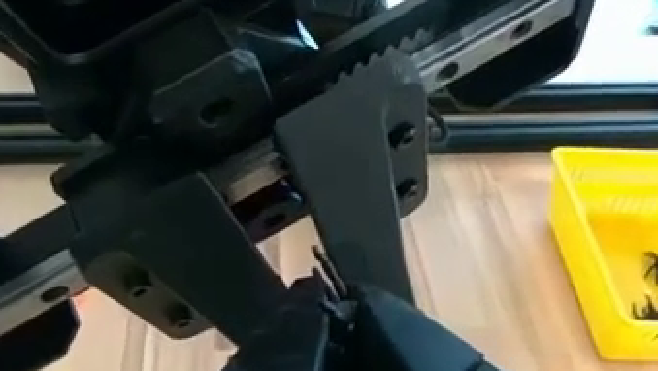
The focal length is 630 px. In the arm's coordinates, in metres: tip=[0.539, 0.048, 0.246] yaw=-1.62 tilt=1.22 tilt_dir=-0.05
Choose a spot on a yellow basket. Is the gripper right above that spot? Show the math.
Yellow basket: at (645, 201)
Spot straight below the gripper: below the picture
Error right in the picture ≈ 0.257 m
Error up in the picture ≈ 0.285 m
Picture right, in the arm's axes = (cos(yaw), sin(yaw)) = (cos(-1.62), sin(-1.62)) = (-0.049, -0.999)
Picture up, in the arm's axes = (-sin(yaw), cos(yaw)) = (0.999, -0.049)
Move = error right · picture right + error up · picture up = 0.257 · (-0.049, -0.999) + 0.285 · (0.999, -0.049) = (0.272, -0.271) m
Goal = tip + move = (0.539, 0.048) + (0.272, -0.271) = (0.811, -0.223) m
Length of the move = √(0.272² + (-0.271)²) = 0.384 m
Lined up (within 0.02 m)? 0.384 ≥ 0.02, so no
